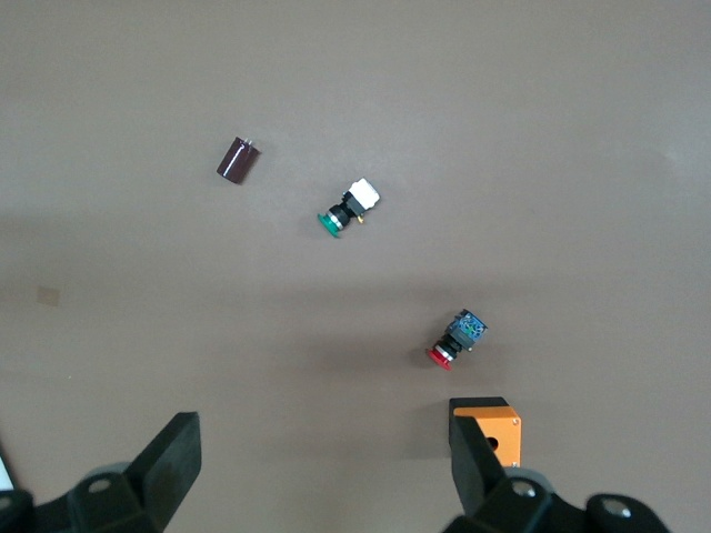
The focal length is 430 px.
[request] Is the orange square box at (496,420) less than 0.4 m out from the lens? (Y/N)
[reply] N
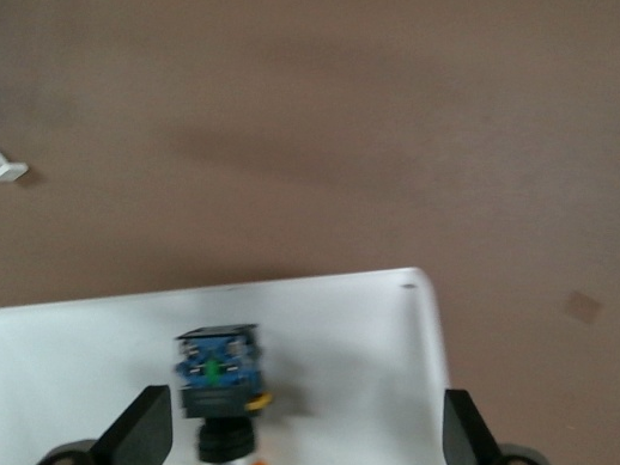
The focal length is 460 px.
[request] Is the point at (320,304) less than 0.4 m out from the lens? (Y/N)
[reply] Y
